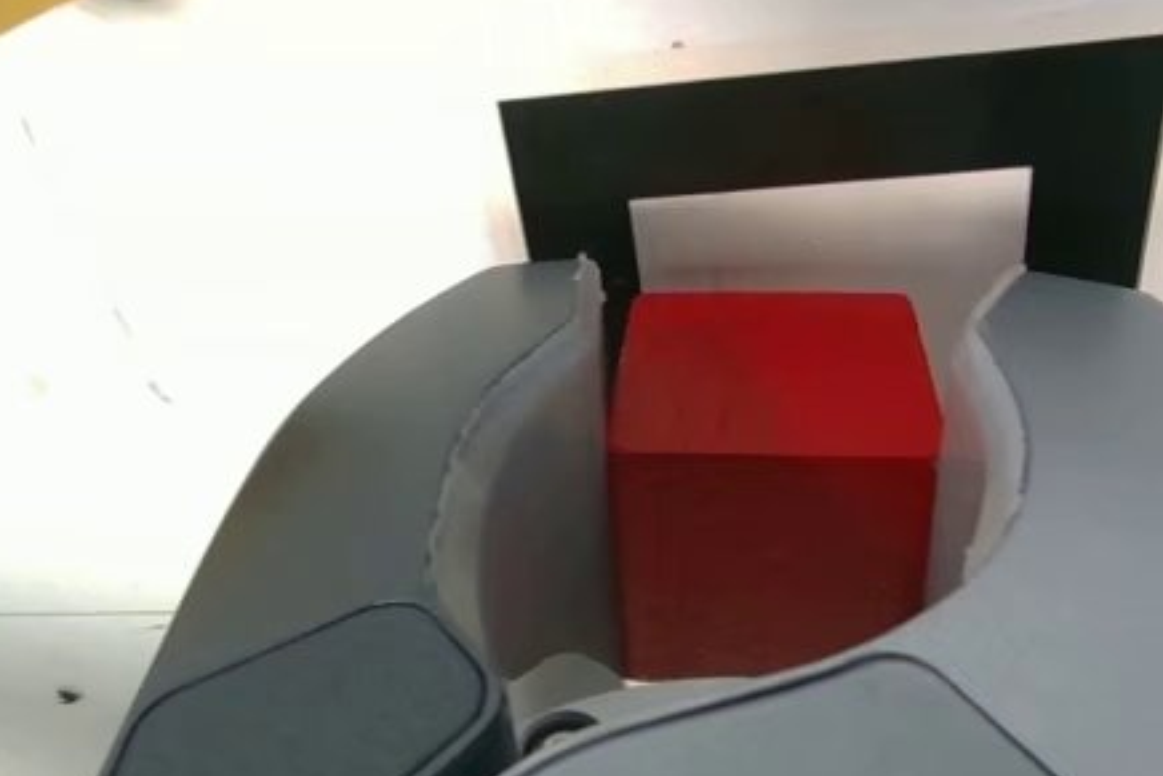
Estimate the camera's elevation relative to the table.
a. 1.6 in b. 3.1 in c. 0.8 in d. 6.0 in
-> d. 6.0 in
